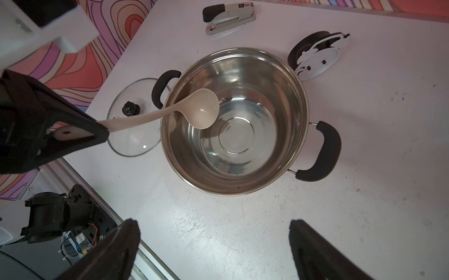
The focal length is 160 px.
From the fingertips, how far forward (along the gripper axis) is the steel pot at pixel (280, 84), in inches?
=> 9.8 in
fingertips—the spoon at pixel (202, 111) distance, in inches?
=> 11.3 in
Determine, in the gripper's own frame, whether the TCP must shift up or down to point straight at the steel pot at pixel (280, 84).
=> up
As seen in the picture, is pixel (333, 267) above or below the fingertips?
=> below
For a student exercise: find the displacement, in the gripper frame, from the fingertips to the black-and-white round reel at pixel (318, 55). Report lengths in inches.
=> right by 7.7 in, up by 3.5 in and forward by 11.1 in
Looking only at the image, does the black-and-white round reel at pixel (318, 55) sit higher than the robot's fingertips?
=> yes
